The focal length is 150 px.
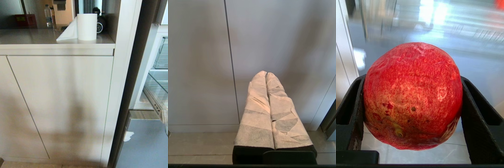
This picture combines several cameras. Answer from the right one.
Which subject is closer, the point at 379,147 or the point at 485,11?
the point at 485,11

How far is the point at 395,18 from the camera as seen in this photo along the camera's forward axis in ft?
1.302

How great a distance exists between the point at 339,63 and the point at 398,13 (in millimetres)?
380

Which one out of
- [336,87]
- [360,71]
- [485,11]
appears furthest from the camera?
[336,87]

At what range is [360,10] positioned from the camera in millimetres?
386

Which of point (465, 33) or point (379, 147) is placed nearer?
point (465, 33)

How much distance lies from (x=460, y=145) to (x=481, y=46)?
0.791m

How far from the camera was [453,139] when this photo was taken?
3.466 ft

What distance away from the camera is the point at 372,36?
16.22 inches

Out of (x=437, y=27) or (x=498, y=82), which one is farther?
(x=498, y=82)

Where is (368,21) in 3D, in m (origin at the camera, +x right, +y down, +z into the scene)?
(-0.133, -0.163, 0.375)

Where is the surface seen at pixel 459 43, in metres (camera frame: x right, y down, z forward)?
(0.107, -0.114, 0.443)

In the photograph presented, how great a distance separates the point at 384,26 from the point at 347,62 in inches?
12.84

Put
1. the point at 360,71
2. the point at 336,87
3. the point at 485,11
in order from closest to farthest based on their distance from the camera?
the point at 485,11
the point at 360,71
the point at 336,87

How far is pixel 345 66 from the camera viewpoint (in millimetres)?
644

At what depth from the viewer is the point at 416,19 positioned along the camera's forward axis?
16.08 inches

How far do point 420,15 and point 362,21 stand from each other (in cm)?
15.4

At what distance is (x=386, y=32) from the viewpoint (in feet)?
1.326

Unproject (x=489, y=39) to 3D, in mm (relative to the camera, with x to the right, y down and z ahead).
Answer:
(186, -121, 437)

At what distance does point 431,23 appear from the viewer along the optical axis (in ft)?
1.363

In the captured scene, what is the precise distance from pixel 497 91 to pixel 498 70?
0.140 metres

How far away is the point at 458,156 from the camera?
39.67 inches

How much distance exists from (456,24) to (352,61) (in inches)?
17.14
